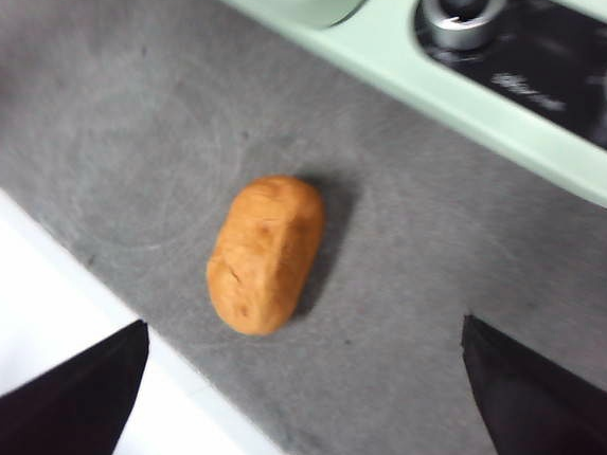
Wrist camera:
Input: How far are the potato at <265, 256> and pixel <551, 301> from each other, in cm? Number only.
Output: 15.1
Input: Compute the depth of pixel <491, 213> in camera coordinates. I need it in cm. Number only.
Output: 26.5
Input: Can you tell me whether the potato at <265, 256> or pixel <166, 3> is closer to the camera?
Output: potato at <265, 256>
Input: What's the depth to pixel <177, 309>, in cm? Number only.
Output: 31.6
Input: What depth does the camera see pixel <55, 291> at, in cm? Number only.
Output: 34.6
